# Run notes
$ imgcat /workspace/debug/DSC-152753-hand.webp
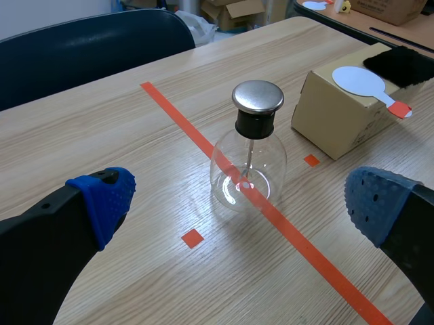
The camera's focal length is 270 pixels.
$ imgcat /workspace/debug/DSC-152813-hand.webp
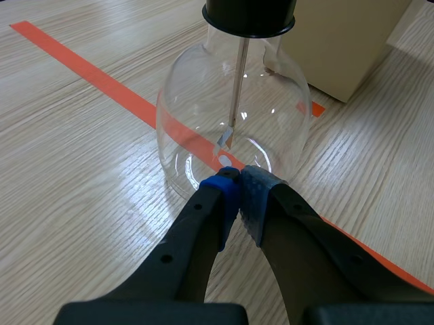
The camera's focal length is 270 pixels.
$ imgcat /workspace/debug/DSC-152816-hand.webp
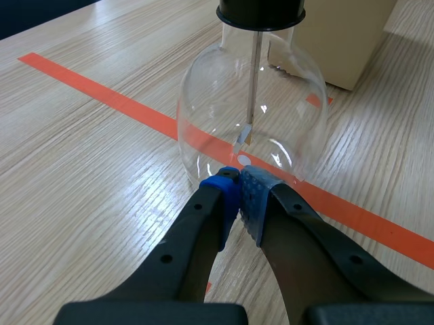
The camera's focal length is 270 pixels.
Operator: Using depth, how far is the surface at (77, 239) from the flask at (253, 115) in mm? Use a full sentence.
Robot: The actual distance between the surface at (77, 239) and the flask at (253, 115) is close to 137 millimetres.
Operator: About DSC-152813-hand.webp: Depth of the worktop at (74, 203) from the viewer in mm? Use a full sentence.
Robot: Looking through the camera, the worktop at (74, 203) is about 179 millimetres away.
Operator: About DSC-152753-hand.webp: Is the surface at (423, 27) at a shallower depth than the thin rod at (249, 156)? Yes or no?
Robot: No
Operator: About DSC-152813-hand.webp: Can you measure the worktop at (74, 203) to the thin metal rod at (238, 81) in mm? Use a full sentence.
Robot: Going straight from the worktop at (74, 203) to the thin metal rod at (238, 81) covers 137 millimetres.
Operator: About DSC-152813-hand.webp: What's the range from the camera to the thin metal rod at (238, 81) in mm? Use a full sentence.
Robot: The distance between the camera and the thin metal rod at (238, 81) comes out to 120 millimetres.
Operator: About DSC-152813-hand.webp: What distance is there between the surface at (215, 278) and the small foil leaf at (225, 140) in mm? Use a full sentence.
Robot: The small foil leaf at (225, 140) lies at a distance from the surface at (215, 278) of about 83 millimetres.
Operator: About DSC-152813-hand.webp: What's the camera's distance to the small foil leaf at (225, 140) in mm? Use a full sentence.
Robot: Along the camera's viewing axis, the small foil leaf at (225, 140) is 140 millimetres out.
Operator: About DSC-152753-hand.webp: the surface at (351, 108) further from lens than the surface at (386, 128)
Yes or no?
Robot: No
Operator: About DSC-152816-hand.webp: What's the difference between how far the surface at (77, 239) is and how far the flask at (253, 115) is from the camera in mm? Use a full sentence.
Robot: The surface at (77, 239) is more remote from the camera than the flask at (253, 115) by 32 millimetres.
